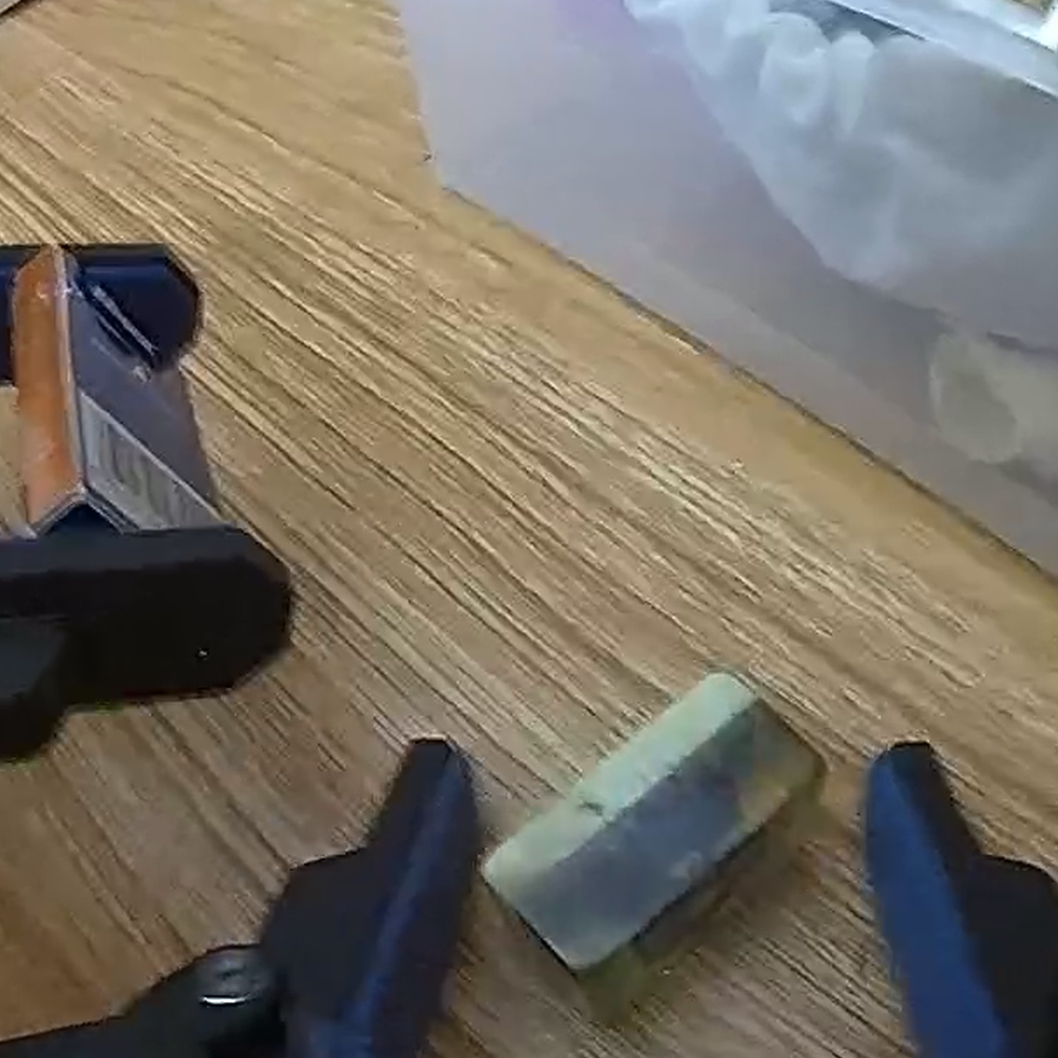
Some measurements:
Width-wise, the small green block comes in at 19 mm.
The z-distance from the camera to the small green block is 100 mm.
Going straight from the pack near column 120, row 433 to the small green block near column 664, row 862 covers 68 mm.
